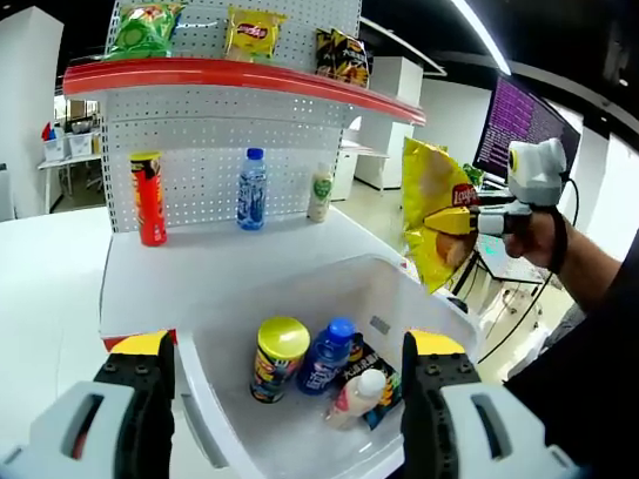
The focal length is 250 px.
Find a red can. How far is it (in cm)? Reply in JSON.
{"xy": [145, 163], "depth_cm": 43.1}
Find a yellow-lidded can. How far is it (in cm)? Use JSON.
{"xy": [283, 336], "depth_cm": 30.6}
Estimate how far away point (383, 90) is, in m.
3.89
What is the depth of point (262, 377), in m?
0.32
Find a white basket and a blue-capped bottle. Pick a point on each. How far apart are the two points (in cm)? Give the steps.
White basket: pixel (358, 295), depth ≈ 48.7 cm
Blue-capped bottle: pixel (251, 187), depth ≈ 59.2 cm
Gap in the image plane ≈ 33.4 cm
Depth gap = 59.2 − 48.7 = 10.5 cm
Distance = √(gap in the image plane² + depth gap²) = √(33.4² + 10.5²) = 35.0 cm
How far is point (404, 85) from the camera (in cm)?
362.1
